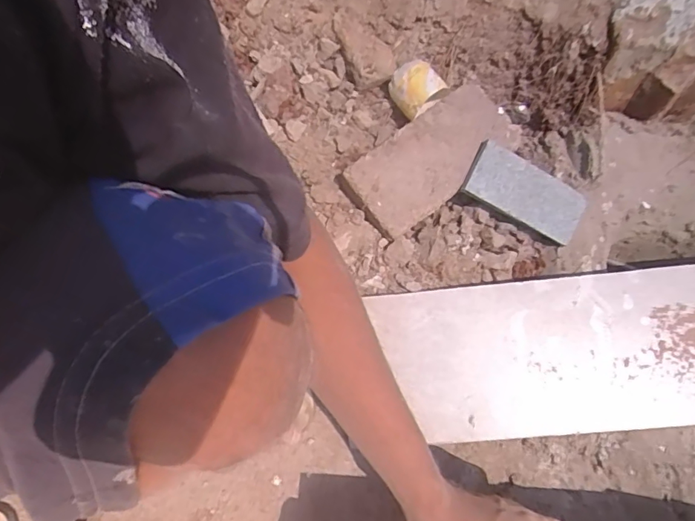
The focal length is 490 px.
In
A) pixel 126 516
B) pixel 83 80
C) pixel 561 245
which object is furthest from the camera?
pixel 561 245

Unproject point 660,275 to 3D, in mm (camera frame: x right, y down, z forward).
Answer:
(339, 17, 528)

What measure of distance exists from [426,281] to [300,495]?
279 millimetres

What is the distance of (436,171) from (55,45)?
1.619 feet

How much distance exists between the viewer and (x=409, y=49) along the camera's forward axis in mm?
669

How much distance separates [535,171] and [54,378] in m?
0.57

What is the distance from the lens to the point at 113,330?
135 mm

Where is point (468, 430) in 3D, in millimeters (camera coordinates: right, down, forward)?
(131, 183, 526)

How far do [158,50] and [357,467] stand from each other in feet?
1.54

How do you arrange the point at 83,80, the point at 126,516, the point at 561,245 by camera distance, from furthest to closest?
1. the point at 561,245
2. the point at 126,516
3. the point at 83,80

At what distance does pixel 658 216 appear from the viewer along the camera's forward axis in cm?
64.9

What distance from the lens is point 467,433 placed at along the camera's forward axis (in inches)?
20.69

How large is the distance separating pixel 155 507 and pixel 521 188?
0.55 meters

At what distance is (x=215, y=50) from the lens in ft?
0.67

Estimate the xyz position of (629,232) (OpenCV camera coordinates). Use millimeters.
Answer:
(377, -38, 653)

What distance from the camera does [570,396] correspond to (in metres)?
0.52

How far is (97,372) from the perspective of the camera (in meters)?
0.13

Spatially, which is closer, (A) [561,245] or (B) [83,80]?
(B) [83,80]

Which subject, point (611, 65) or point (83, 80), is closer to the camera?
point (83, 80)

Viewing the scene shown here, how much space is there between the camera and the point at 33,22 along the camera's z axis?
0.13m

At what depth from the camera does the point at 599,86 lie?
630mm

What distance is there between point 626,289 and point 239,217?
0.48m

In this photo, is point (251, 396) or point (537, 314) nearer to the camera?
point (251, 396)
